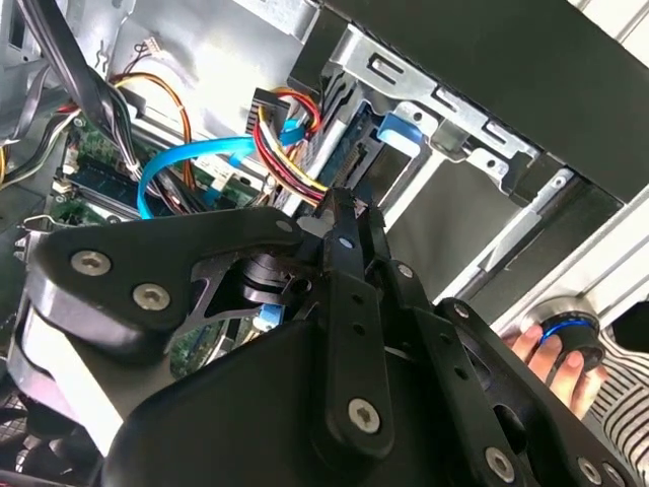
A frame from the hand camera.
How far do you reckon the surface at [232, 378] is from the surface at [571, 152]? No need to be exact.
135mm

What distance is the surface at [293, 254] from the camera at? No need to be exact.
116mm

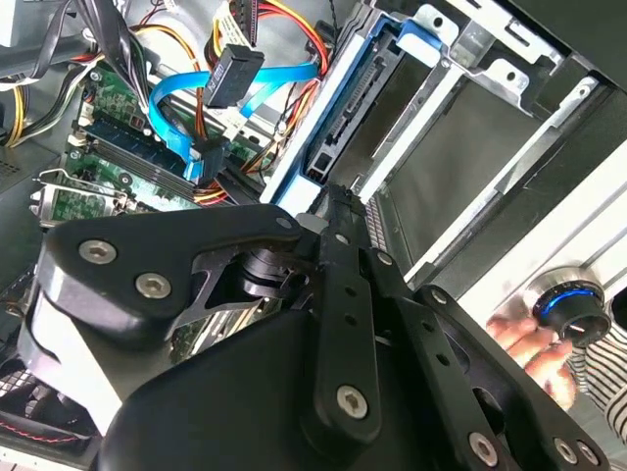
How far do you reckon the surface at [209, 142] is from the surface at [532, 409]? No need to be exact.
126mm

What distance is the surface at [457, 171] from the camera at? No need to be exact.
237mm

